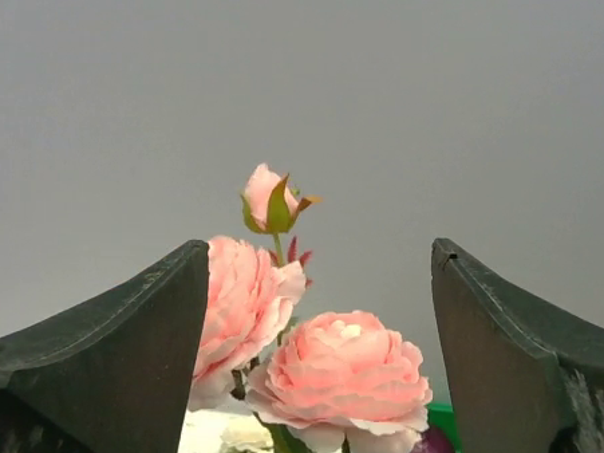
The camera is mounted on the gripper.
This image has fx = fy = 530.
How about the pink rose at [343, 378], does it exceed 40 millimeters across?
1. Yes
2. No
1
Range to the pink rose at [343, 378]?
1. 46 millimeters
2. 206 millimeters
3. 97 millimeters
2
